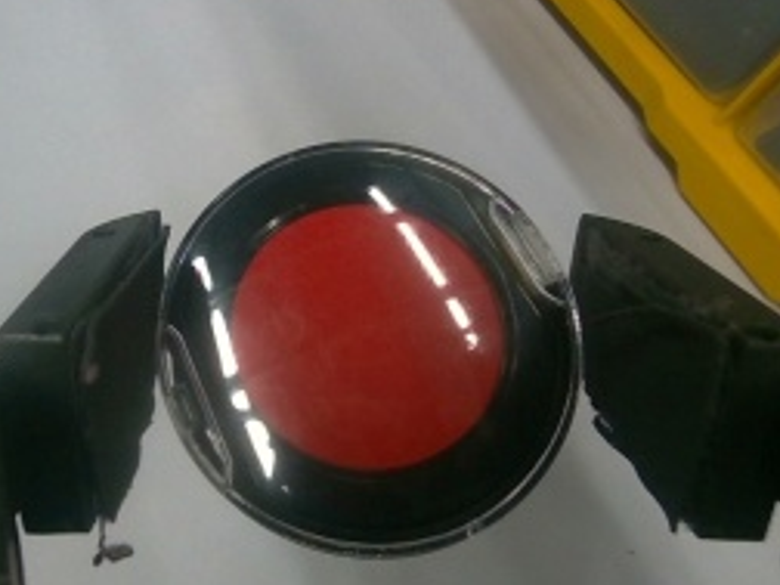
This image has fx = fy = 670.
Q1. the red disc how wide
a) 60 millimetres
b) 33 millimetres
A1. b

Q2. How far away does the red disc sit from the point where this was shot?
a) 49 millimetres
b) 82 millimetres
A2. b

